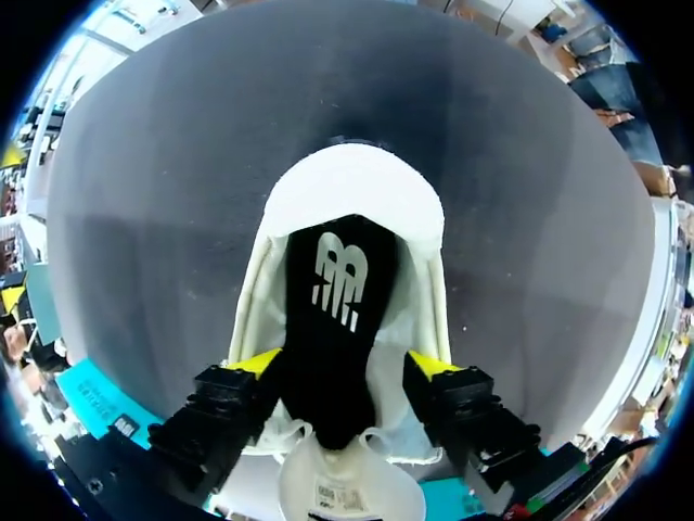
Seen from the camera, pixel (466, 251) lies at a depth of 0.168m.
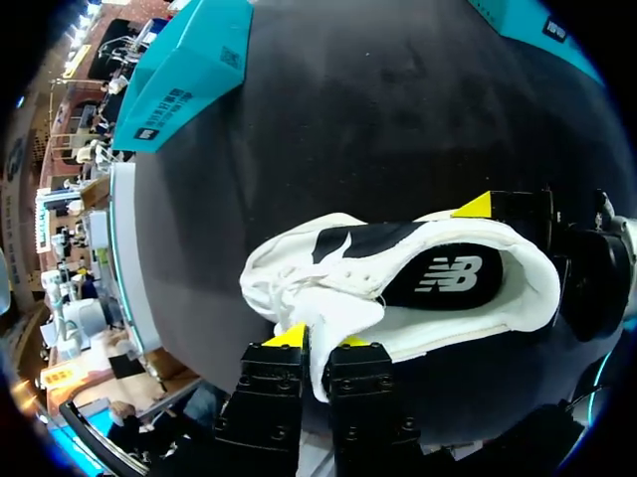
Seen from the camera, the dark insole at pixel (449, 278) lies at a depth of 0.145m.
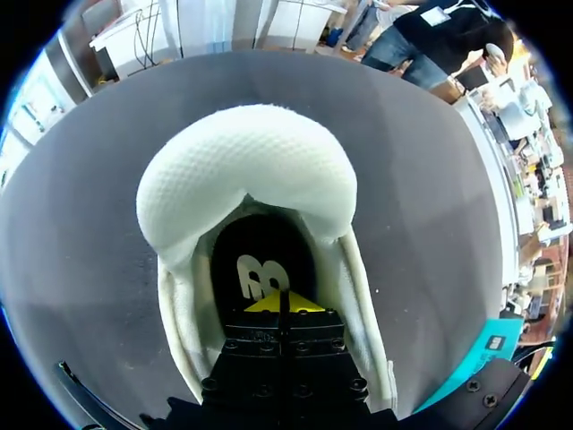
Seen from the camera, pixel (319, 337) lies at a depth of 0.070m.
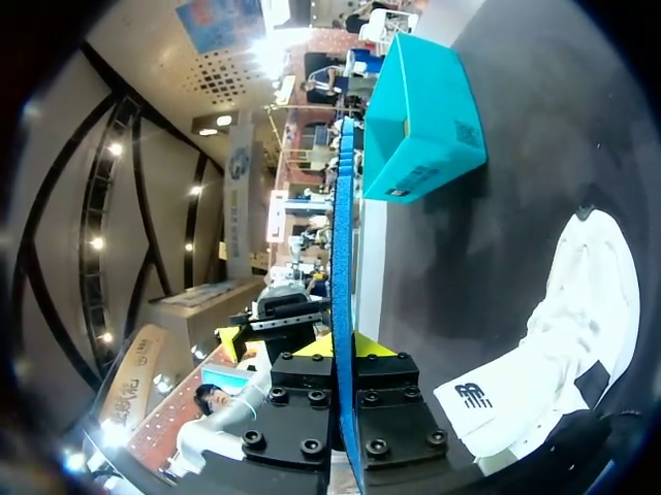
Seen from the camera, pixel (388, 403) lies at a depth of 0.062m.
